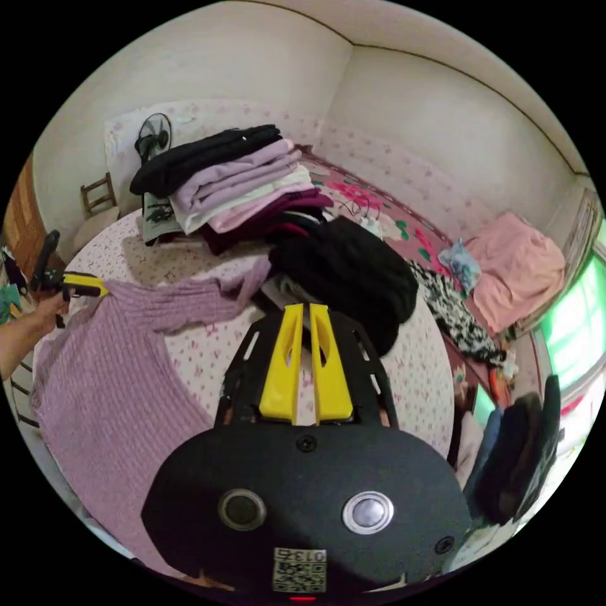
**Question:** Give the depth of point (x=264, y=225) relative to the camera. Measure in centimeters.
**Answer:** 42.2 centimeters

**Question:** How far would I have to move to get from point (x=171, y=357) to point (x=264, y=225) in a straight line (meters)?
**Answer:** 0.371 meters

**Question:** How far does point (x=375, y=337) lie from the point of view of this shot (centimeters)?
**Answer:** 25.5 centimeters

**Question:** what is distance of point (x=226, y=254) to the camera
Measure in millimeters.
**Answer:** 443 millimeters

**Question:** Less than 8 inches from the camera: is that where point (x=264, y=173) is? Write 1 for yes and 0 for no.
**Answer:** 0

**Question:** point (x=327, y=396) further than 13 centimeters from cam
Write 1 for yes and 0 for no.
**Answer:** 0

